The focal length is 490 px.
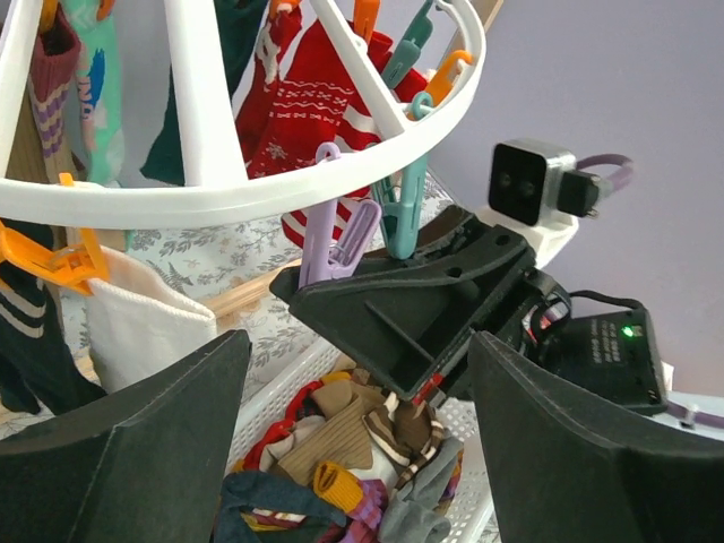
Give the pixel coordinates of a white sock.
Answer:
[144,328]

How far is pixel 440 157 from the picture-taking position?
997 millimetres

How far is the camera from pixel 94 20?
384mm

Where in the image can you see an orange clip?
(31, 255)

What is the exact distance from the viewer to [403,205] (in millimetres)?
228

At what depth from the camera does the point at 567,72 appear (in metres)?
0.75

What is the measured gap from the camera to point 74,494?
0.06 metres

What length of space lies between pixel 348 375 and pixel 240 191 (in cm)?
49.6

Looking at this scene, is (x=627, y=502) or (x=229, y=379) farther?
(x=229, y=379)

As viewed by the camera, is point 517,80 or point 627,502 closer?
point 627,502

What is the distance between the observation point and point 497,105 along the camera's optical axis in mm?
863

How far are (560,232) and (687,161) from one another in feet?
1.82

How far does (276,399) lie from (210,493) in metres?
0.42

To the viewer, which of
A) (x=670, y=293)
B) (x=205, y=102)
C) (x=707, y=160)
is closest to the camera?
(x=205, y=102)

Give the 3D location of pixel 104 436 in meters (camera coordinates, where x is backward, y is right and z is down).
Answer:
(-0.069, -0.037, 0.024)

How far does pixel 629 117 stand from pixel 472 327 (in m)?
0.63

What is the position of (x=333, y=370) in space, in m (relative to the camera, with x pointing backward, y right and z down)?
(-0.618, -0.037, 0.126)

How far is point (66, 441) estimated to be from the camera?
0.06 m

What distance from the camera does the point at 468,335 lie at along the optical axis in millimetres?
242
